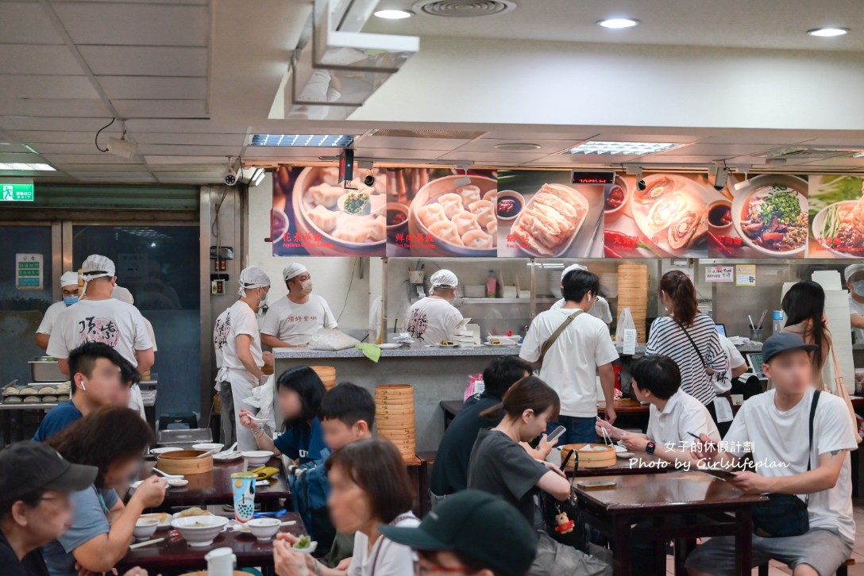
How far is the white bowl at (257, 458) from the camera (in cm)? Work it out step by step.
Edges: (244, 462), (273, 453)
Real size: about 16.4 cm
Apparent size = sqrt((273 - 244)^2 + (462 - 453)^2) = 30 px
Focal length: about 900 px
Distance = focal length * real size / apparent size = 900 * 16.4 / 30 = 492.0 cm
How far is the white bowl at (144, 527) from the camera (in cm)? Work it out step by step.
Edges: (134, 528), (157, 528)
Real size: about 8.4 cm
Apparent size = 157 - 134 = 23 px
Distance = focal length * real size / apparent size = 900 * 8.4 / 23 = 328.7 cm
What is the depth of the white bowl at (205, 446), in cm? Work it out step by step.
Edges: (191, 445), (223, 447)
Real size: about 17.8 cm
Apparent size = sqrt((223 - 191)^2 + (447 - 445)^2) = 32 px
Distance = focal length * real size / apparent size = 900 * 17.8 / 32 = 500.6 cm
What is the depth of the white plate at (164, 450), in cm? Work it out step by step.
Edges: (152, 455), (180, 447)
Real size: about 15.9 cm
Apparent size = sqrt((180 - 152)^2 + (455 - 447)^2) = 29 px
Distance = focal length * real size / apparent size = 900 * 15.9 / 29 = 493.4 cm
